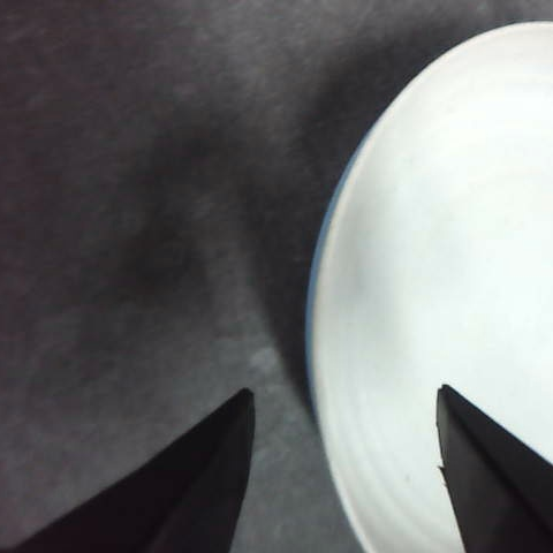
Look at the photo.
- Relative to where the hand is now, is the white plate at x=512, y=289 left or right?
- Right
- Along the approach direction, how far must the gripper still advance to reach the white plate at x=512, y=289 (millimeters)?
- Approximately 77 millimeters
